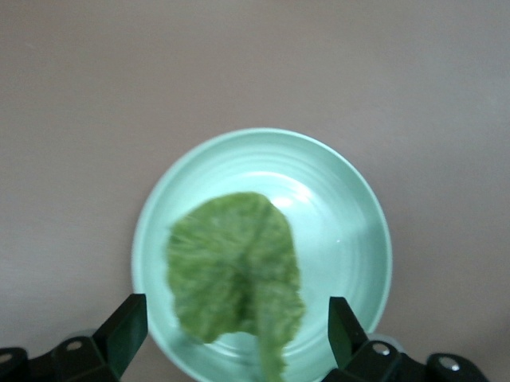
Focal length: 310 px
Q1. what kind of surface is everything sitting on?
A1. it's a plain, smooth greyish-brown surface.

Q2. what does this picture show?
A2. a green lettuce leaf lies on a round mint-coloured plate, with the black fingers of a gripper at the bottom of the view.

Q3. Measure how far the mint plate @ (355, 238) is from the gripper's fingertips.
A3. 146mm

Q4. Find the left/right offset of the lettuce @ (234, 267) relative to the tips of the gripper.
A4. Left: 7mm

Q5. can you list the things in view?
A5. a lettuce leaf, a mint plate and black gripper fingers

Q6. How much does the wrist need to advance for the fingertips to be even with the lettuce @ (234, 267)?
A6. 68mm

